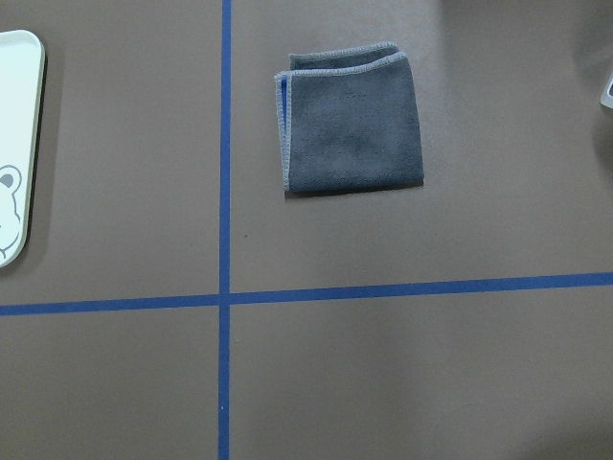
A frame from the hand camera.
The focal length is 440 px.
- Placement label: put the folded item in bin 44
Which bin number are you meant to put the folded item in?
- Bin 44
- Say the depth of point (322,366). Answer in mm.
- That's 376 millimetres.
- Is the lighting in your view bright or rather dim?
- Rather dim
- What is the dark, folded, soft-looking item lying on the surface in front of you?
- A folded cloth
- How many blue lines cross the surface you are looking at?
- There are two blue lines.
